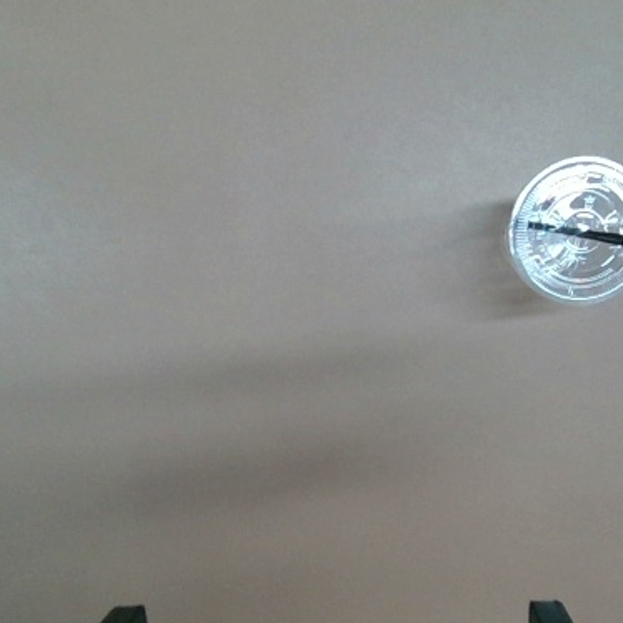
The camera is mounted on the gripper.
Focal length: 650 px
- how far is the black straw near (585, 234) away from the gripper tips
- 34.0 cm.
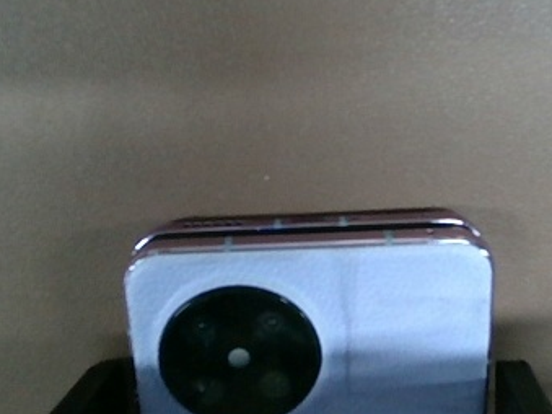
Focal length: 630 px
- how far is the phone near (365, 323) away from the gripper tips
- 4.5 cm.
